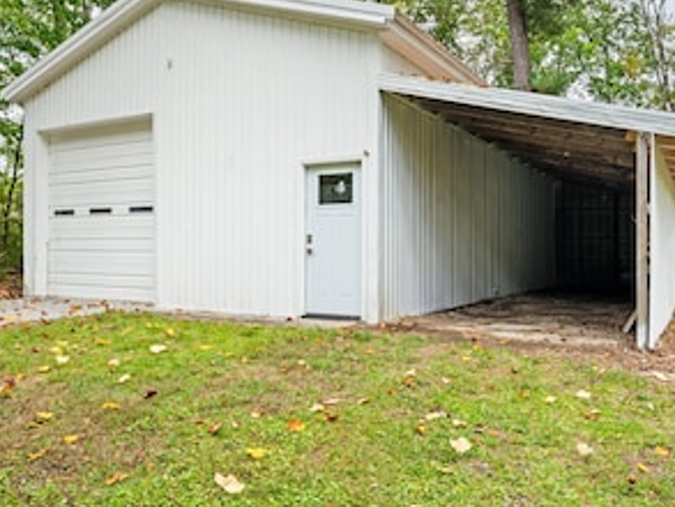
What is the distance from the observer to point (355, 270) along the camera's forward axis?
7195mm

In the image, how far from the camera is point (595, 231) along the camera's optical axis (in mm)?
13988

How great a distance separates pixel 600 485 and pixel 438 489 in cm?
80

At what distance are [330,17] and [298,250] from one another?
2704 mm

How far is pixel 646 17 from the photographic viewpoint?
17.8 metres

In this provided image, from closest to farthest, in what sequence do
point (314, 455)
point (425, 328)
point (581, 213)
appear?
point (314, 455) → point (425, 328) → point (581, 213)

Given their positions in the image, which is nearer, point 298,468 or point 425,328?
point 298,468

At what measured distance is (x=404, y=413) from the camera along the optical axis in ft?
13.0

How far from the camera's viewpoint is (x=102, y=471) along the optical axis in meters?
3.20

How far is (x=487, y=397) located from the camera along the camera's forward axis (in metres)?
4.32

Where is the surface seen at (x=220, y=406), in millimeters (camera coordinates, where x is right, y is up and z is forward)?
(-729, -929, 4080)

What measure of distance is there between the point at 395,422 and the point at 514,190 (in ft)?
26.9

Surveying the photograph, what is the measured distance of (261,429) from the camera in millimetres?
3716

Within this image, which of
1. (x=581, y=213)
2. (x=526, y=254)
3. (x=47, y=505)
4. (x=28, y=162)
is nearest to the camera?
(x=47, y=505)

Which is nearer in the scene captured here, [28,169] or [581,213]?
[28,169]

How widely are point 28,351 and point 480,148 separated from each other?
681cm

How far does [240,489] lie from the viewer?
299 centimetres

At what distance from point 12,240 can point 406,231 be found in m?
8.90

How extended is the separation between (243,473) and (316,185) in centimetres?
460

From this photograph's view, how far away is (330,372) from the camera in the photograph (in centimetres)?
488

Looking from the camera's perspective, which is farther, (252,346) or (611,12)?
(611,12)

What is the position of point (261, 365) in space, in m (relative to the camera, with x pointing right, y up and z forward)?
(-0.59, -0.84, 5.07)

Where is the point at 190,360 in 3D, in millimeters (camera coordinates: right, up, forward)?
(-1166, -819, 5149)
